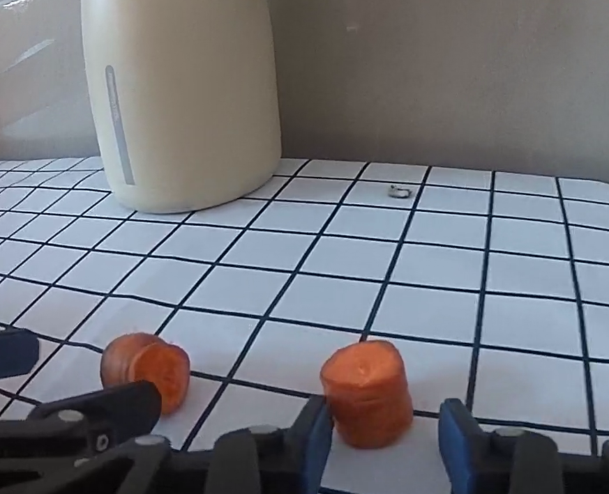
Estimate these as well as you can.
Along the camera's depth axis, how much farther is the spot at pixel (40,198) than the spot at pixel (595,291)?
A: 78 cm
B: 18 cm
C: 38 cm
B
Along the camera's depth axis, how much farther is the spot at pixel (489,180) than the spot at pixel (349,326)?
A: 12 cm
B: 33 cm
C: 20 cm
D: 7 cm
A
Along the camera's depth axis, how much farther is the spot at pixel (414,117) than the spot at pixel (54,444)?
A: 28 cm
B: 45 cm
A
what depth is the spot at pixel (197,368) at
A: 21 cm
B: 15 cm
A
Q: distance between the spot at pixel (595,291) and the spot at pixel (54,444)?
A: 14 cm
B: 24 cm
B
